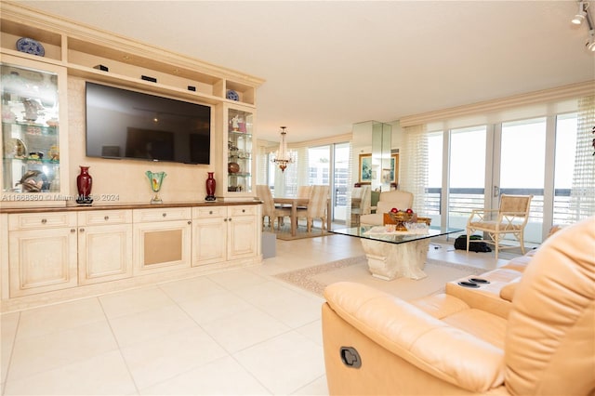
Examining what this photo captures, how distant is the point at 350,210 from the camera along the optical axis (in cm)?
705

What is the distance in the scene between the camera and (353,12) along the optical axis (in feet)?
8.13

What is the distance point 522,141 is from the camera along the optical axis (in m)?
5.17

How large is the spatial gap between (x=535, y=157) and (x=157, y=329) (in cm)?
602

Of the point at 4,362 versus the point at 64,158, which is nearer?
the point at 4,362

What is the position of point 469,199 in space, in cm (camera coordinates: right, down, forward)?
(335, 3, 577)

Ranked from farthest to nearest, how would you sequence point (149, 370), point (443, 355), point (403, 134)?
1. point (403, 134)
2. point (149, 370)
3. point (443, 355)

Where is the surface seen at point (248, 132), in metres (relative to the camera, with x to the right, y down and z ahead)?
(-0.67, -0.91, 4.10)

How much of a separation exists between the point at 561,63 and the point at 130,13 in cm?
455

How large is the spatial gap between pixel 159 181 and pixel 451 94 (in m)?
4.35

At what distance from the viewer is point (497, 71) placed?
11.9 ft

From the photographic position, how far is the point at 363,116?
20.0ft

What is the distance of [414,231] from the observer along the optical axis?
11.8 feet

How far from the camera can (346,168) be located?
824cm

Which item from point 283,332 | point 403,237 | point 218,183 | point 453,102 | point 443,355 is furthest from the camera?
point 453,102

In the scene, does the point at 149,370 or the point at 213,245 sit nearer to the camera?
the point at 149,370

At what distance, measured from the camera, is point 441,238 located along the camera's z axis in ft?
19.8

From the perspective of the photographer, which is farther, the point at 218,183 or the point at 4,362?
the point at 218,183

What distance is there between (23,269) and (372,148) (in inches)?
234

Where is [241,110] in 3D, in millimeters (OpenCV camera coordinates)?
(-747, -1167, 3941)

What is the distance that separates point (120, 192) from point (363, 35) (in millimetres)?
3020

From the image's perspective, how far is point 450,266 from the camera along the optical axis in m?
3.93

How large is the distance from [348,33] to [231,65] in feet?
4.89
